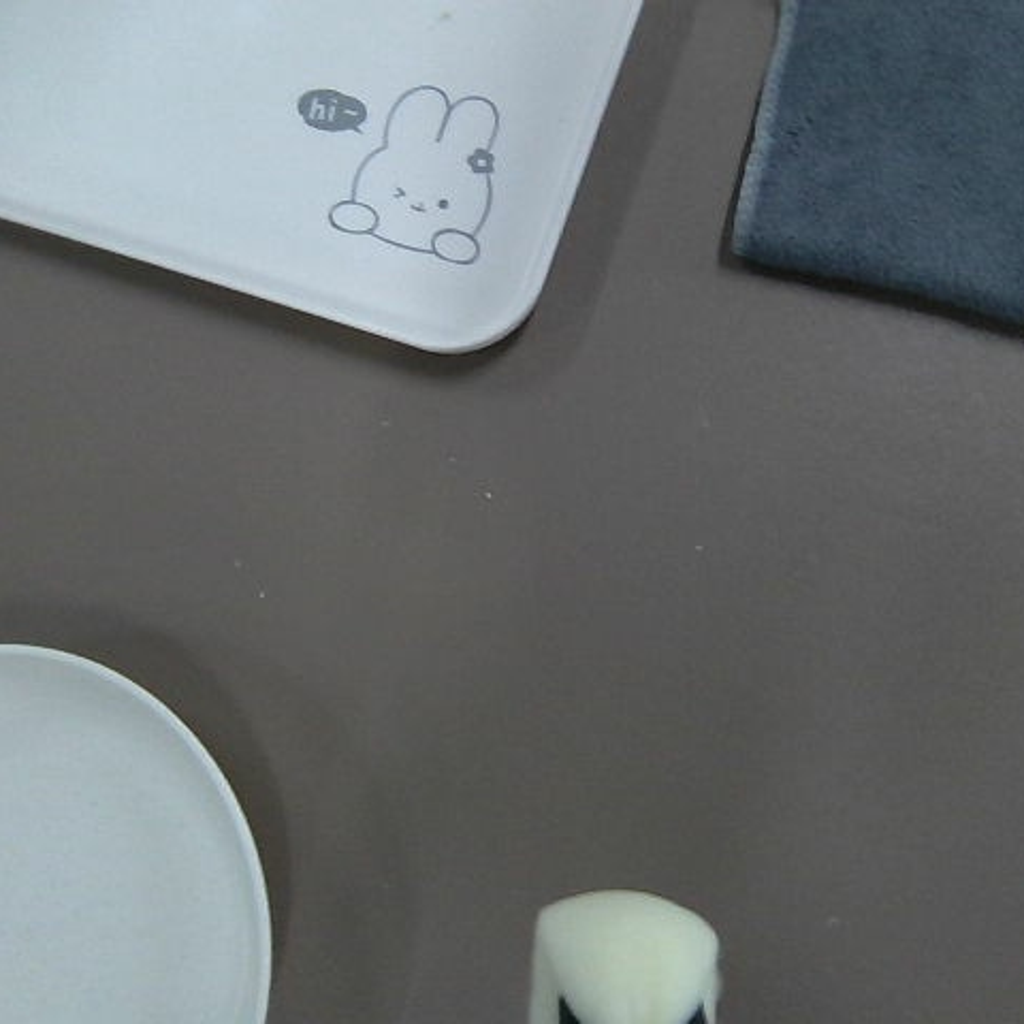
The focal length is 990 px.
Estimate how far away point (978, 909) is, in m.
0.300
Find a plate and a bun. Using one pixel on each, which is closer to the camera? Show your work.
Plate: at (33, 833), depth: about 34.8 cm
Bun: at (628, 963), depth: about 15.8 cm
Comparison: 15.8 < 34.8
Closer to the camera: bun
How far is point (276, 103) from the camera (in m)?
0.380
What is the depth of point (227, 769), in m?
0.344
